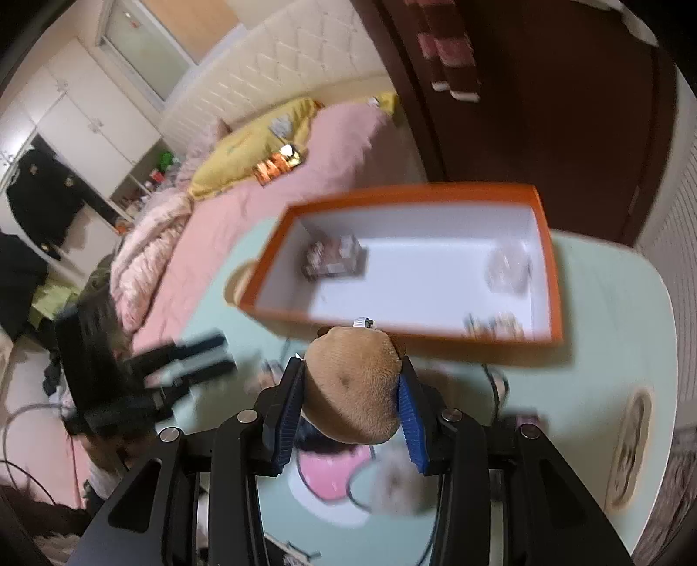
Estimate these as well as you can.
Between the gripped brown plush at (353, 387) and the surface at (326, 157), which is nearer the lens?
gripped brown plush at (353, 387)

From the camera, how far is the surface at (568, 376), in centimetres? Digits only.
14.7

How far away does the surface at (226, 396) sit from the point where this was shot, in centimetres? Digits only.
25.6

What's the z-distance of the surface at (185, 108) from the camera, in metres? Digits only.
1.035

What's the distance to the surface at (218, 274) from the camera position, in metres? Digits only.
0.386

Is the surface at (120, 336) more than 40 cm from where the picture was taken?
yes

